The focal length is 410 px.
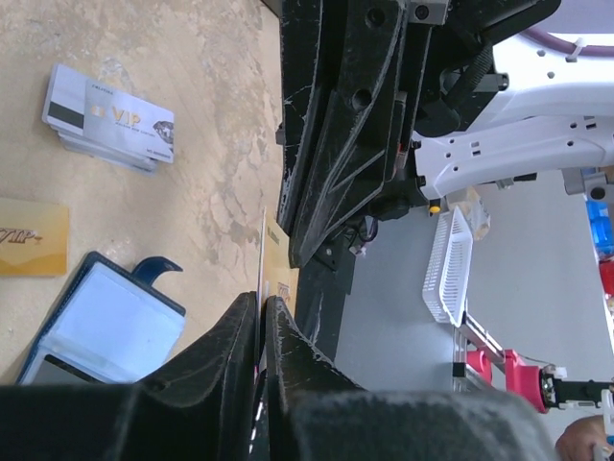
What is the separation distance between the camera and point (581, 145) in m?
0.421

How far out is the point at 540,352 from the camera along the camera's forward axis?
7.481 feet

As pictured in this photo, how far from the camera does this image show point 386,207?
1.704 feet

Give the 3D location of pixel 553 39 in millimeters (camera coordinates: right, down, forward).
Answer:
(188, -146, 325)

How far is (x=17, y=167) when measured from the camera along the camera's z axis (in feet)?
0.958

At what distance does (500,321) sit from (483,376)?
169.4cm

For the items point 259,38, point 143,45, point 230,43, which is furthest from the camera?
point 259,38

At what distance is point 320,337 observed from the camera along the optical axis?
52.7 cm

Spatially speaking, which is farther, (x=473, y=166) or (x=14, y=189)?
(x=473, y=166)

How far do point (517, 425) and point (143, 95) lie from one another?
0.428m

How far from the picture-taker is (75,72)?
32.6 cm

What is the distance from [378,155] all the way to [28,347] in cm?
26.9

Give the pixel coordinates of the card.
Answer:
(276,262)

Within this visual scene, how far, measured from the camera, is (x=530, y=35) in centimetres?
32.5

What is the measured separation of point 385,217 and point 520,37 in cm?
25.9

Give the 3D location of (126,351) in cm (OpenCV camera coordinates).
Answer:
(-14.6, 9.7, 32.1)

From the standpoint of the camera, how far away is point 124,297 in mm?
323

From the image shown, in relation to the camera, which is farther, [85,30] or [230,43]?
[230,43]
